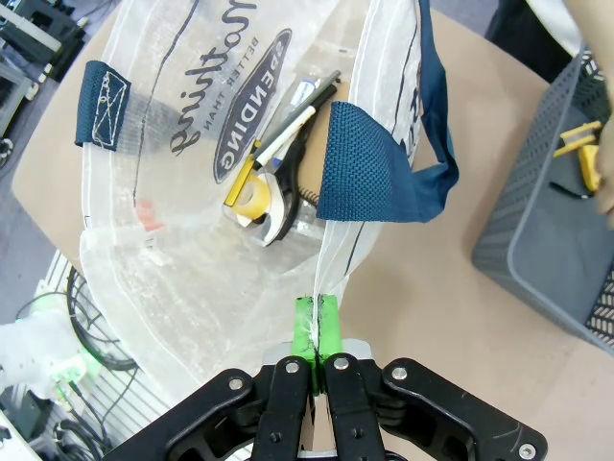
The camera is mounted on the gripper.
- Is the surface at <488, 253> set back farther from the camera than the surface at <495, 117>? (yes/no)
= no
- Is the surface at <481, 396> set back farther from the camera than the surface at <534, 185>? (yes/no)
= yes
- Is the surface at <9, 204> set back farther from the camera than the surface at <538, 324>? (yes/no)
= yes
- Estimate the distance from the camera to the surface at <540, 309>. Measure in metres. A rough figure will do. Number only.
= 0.33
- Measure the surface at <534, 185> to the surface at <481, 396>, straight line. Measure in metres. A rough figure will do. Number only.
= 0.27
